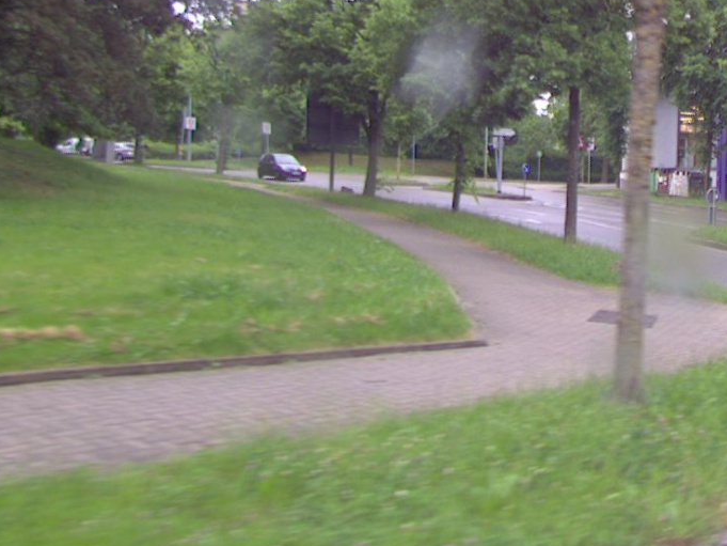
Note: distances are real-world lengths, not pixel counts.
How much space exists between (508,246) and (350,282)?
35.4 feet

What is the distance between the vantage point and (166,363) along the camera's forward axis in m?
7.85

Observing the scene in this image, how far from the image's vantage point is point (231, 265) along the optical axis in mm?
11461

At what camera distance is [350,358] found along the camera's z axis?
856 cm

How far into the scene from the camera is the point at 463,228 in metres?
25.3

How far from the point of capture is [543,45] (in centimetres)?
1996

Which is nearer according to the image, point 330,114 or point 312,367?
point 312,367

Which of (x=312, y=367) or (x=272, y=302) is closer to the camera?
(x=312, y=367)

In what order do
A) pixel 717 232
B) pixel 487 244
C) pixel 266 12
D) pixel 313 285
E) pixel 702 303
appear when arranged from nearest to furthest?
pixel 313 285 → pixel 702 303 → pixel 487 244 → pixel 717 232 → pixel 266 12

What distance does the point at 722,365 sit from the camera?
26.3 feet

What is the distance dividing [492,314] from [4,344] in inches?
232

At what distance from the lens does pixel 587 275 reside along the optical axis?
17.0 metres

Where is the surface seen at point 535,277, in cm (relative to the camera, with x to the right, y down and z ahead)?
(267, 8, 1621)

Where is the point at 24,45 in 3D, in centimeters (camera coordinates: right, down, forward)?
(-936, -621, 3134)

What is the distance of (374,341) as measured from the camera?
30.2 feet

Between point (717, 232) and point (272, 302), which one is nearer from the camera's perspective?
point (272, 302)

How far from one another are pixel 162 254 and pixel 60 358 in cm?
462

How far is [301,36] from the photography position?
37448 millimetres

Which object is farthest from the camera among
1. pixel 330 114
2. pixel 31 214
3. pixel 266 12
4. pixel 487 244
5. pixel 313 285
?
pixel 330 114

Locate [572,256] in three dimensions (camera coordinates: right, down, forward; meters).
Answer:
(3.66, -0.25, 18.13)

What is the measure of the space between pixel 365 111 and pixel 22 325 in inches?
1368

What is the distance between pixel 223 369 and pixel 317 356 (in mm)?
1005

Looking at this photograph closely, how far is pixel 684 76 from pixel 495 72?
29554 millimetres
